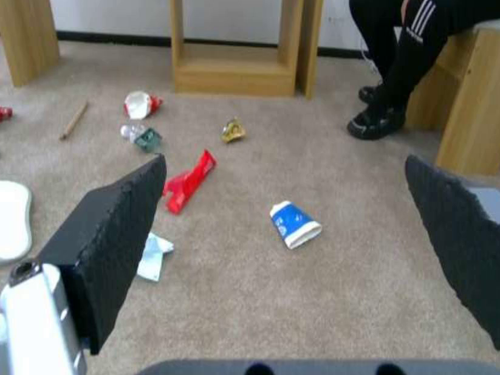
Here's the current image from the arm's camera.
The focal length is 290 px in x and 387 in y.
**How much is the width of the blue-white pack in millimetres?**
About 87 millimeters.

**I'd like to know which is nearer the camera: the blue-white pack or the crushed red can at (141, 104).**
The blue-white pack.

